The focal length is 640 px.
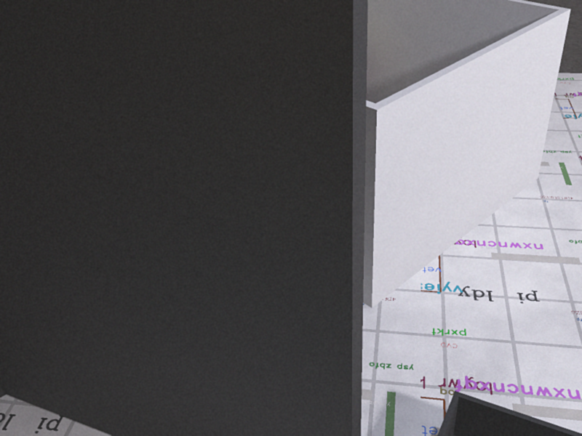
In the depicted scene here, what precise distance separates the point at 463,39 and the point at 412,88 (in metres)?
0.236

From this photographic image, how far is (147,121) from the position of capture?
0.254m

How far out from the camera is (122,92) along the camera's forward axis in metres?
0.251

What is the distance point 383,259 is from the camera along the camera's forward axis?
49.0cm

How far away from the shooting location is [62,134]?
279mm

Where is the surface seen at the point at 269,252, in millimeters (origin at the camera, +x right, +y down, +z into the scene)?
(-9, 14, 265)

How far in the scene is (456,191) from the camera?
53.2cm

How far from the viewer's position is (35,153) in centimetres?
29.3

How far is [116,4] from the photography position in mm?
229

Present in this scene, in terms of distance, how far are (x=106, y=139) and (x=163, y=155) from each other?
2.8cm

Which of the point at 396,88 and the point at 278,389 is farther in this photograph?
the point at 396,88

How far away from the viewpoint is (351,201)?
0.767 feet

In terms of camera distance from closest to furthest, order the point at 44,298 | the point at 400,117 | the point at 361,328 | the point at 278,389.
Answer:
the point at 361,328, the point at 278,389, the point at 44,298, the point at 400,117

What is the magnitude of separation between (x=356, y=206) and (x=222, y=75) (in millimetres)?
68

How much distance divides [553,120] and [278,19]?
63.1 cm

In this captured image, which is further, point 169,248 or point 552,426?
point 552,426

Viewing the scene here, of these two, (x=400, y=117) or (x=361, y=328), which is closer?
(x=361, y=328)

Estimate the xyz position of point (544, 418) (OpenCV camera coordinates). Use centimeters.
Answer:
(16.3, 12.9, 41.3)

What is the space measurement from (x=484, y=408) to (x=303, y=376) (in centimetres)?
13.8

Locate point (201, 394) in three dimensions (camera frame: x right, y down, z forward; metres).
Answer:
(-0.048, 0.095, 0.346)

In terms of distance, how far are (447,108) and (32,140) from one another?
0.298 metres

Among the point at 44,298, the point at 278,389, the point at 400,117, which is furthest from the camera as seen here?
the point at 400,117

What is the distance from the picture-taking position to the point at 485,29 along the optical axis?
612 millimetres
